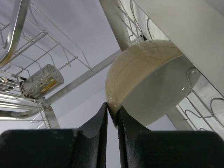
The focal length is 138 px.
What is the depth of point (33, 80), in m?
0.378
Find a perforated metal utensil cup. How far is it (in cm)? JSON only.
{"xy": [42, 82], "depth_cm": 36.8}
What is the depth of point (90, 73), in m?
0.395
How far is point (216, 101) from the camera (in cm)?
14.2
